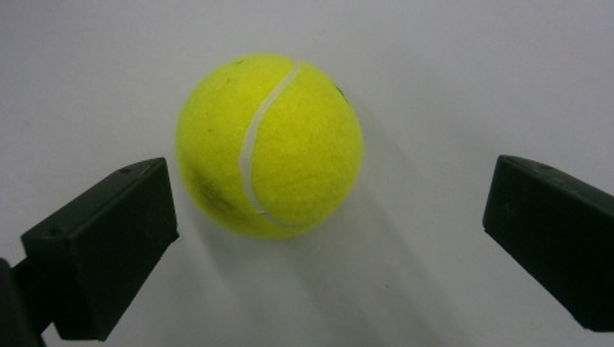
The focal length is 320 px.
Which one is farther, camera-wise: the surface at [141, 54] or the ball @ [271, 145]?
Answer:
The surface at [141, 54].
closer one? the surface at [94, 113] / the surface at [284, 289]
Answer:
The surface at [284, 289].
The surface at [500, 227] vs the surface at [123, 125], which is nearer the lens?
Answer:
The surface at [500, 227].
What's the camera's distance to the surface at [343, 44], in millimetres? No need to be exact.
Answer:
177mm.
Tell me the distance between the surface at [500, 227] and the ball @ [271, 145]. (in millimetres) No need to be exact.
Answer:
66mm.
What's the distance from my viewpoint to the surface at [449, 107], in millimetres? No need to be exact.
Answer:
163mm.
